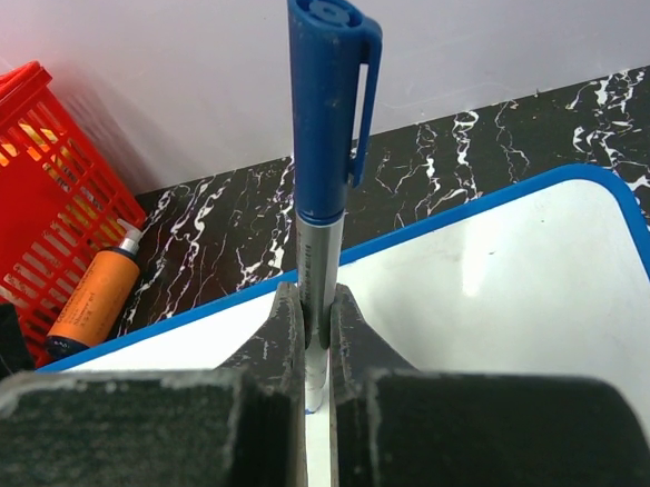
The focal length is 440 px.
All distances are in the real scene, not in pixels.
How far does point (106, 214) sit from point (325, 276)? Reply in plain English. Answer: I'd say 55.4 cm.
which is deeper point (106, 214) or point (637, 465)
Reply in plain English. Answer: My answer is point (106, 214).
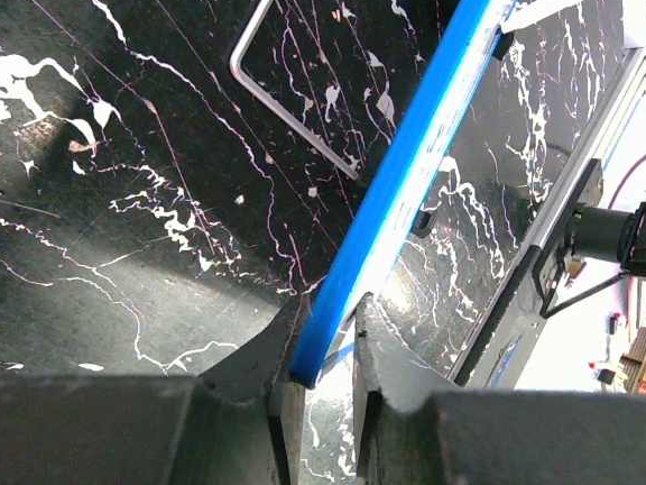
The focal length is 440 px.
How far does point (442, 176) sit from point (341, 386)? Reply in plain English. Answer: I'd say 17.7 cm.
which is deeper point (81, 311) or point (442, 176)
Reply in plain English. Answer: My answer is point (442, 176).
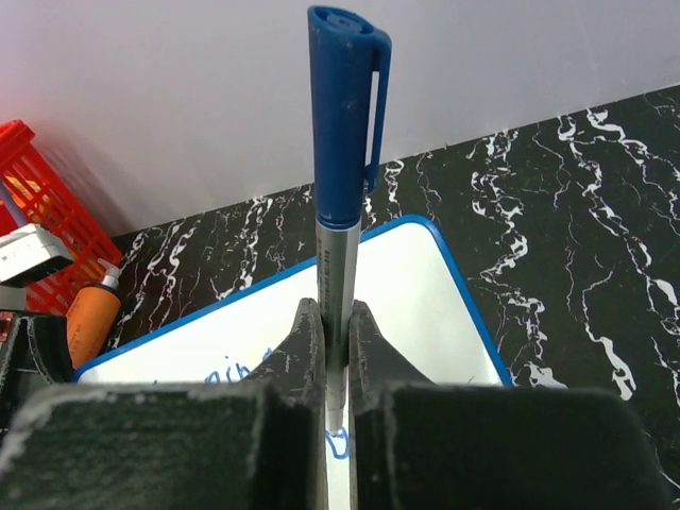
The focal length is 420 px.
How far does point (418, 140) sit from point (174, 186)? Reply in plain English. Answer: I'd say 38.0 cm.
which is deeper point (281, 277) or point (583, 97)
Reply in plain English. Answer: My answer is point (583, 97).
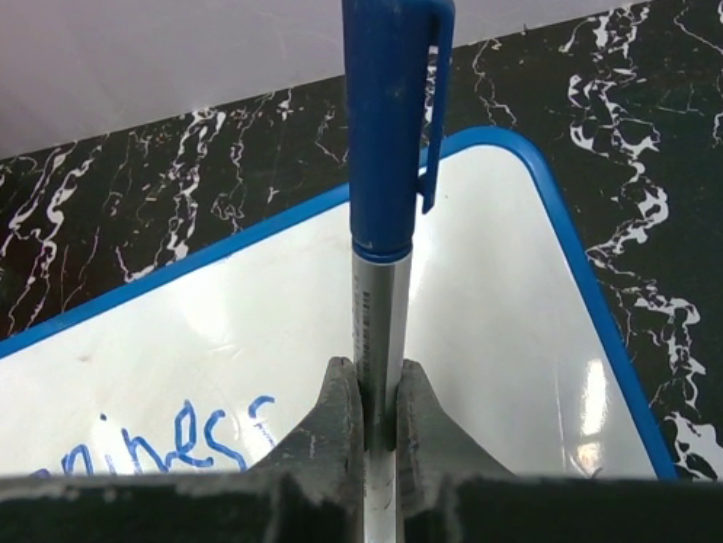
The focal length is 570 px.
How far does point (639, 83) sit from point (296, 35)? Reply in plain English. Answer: I'd say 27.0 cm.
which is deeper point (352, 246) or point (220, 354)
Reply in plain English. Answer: My answer is point (220, 354).
